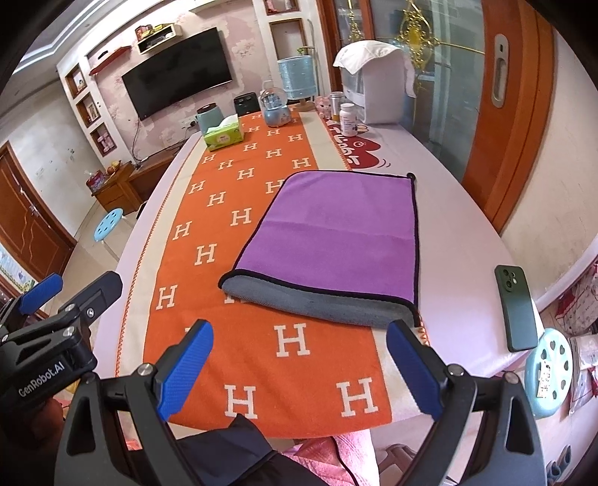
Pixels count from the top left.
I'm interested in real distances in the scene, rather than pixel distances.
Between the spot at pixel (112, 205) and the spot at pixel (299, 79), the distance is 254.2 cm.
The real-world distance between the orange-runnered bench near (456, 224) and the spot at pixel (416, 76) is approximately 49.7 cm.
In this image, the depth of the spot at pixel (427, 222) is roughly 37.9 cm.
From where the picture was taken, the spot at pixel (416, 76) is about 46.1 cm away.
The distance between the lens and the orange-runnered bench near (456, 224) is 36.3 cm.
The estimated depth of the spot at pixel (359, 172) from the camera is 48.5 cm.
Compared with the spot at pixel (448, 197), the spot at pixel (122, 134) is farther from the lens by 135.3 cm.
